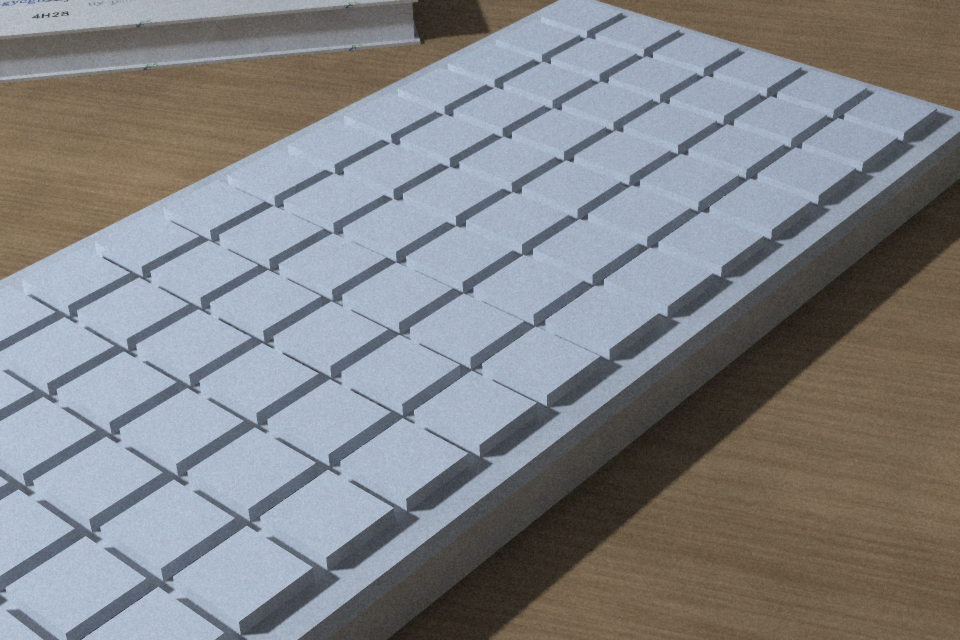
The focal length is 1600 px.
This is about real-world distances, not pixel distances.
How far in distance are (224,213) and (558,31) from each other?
121mm

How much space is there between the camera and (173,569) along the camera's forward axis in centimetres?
26.3

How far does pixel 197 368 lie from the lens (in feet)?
1.006

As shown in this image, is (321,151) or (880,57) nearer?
(321,151)

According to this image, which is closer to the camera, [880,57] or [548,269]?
[548,269]

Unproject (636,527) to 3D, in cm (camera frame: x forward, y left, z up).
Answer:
(29.1, -2.8, -3.8)

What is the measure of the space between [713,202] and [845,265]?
3.2cm

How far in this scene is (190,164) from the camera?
0.411m

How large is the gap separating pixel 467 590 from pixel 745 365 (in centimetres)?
8.6

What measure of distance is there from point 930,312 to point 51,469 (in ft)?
0.610

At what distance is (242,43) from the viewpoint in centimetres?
46.1

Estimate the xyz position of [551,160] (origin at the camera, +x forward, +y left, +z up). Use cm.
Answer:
(37.2, -1.7, 3.7)

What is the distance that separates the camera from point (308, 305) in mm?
324

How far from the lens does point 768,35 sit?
1.528 ft

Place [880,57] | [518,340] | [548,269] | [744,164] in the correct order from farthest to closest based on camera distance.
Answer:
[880,57] > [744,164] > [548,269] > [518,340]

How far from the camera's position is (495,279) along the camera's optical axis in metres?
0.330

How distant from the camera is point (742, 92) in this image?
15.66 inches
